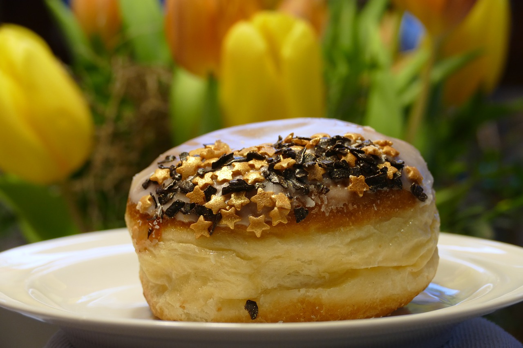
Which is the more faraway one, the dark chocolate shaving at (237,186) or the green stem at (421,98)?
the green stem

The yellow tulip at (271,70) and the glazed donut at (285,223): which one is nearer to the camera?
the glazed donut

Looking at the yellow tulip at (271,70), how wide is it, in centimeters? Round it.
5 centimeters

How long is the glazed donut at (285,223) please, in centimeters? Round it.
9 centimeters

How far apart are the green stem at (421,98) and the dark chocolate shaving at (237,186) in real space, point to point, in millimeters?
163 millimeters

